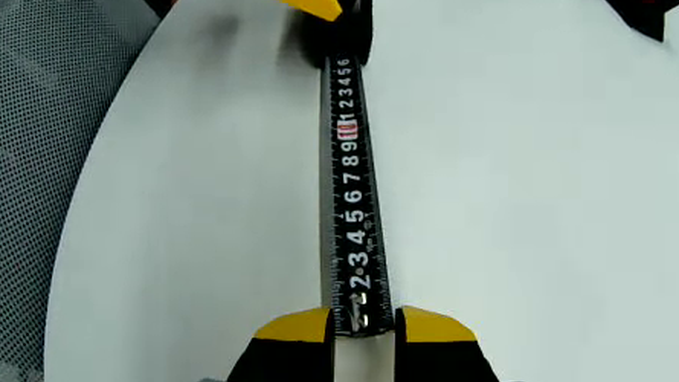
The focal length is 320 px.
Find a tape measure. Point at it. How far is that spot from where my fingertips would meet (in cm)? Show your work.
Where the fingertips would meet: pixel (376, 294), depth: about 12.5 cm
Tape measure: pixel (356, 289), depth: about 11.8 cm
Forward = object depth - fingertip depth = 11.8 - 12.5 = -0.7 cm
Right of the fingertips: about -0.8 cm
Down from the fingertips: about -0.6 cm
Distance = sqrt(forward^2 + right^2 + down^2) = sqrt((-0.7)^2 + (-0.8)^2 + (-0.6)^2) = 1.2 cm
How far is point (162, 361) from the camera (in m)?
0.109
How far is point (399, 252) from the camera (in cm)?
14.9
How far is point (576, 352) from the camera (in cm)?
11.4
